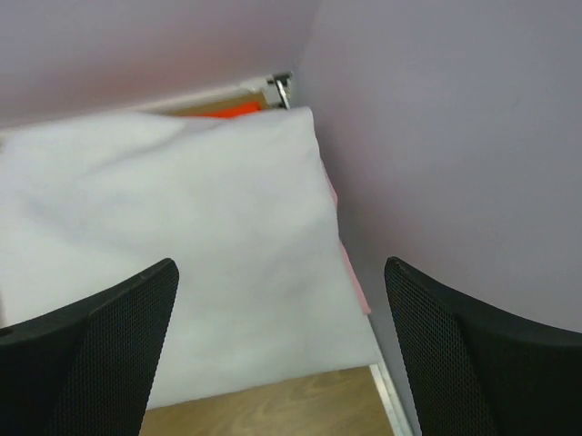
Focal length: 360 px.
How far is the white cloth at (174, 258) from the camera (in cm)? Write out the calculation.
Actual size ≈ 21.5 cm
Opposite edges: (145, 114), (202, 396)
Size in pixels = √((202 - 145)² + (396 - 114)²) = 288 px
Distance from the camera = focal length × actual size / size in pixels = 360 × 21.5 / 288 = 26.9 cm
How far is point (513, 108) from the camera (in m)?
0.180
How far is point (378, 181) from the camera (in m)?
0.308
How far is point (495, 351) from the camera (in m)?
0.068
